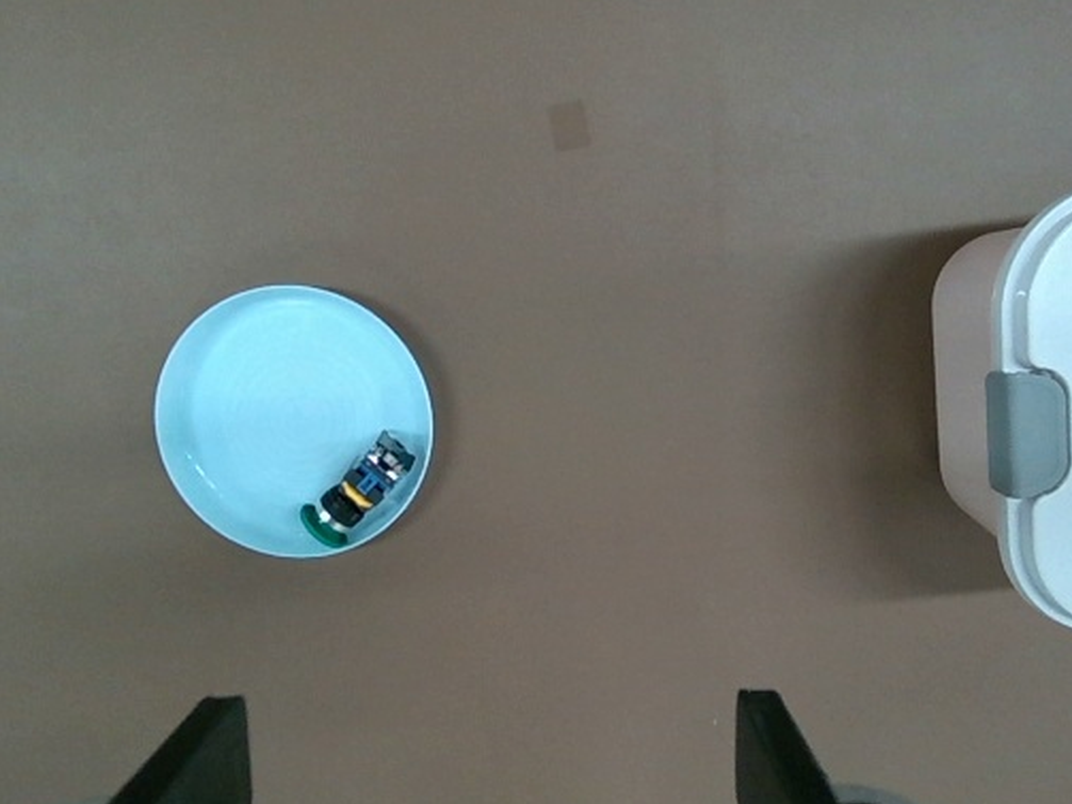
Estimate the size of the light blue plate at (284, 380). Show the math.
True span ≈ 18.4 cm
Edges: (156, 422), (431, 422)
Span in the image = 431 - 156 = 275 px
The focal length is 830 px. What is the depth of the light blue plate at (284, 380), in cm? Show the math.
Depth = focal length * true span / span in the image = 830 * 18.4 / 275 = 55.5 cm
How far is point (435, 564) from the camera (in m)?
0.582
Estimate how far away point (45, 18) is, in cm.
52.2
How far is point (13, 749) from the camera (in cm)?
60.3
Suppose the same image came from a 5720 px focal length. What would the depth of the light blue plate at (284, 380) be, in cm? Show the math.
Depth = focal length * true span / span in the image = 5720 * 18.4 / 275 = 382.7 cm
